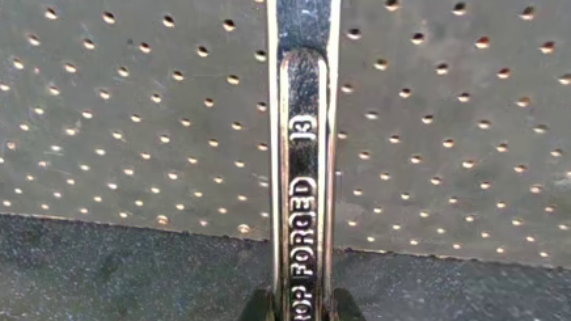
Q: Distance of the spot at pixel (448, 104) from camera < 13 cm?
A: Nope
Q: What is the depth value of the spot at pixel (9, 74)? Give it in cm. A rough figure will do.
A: About 21 cm
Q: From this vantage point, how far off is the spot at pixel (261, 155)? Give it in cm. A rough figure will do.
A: About 23 cm
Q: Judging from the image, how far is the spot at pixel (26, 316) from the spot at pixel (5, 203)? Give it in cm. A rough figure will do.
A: About 8 cm
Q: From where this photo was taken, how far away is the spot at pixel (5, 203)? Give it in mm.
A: About 281 mm
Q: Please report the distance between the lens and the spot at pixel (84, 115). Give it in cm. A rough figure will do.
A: About 22 cm
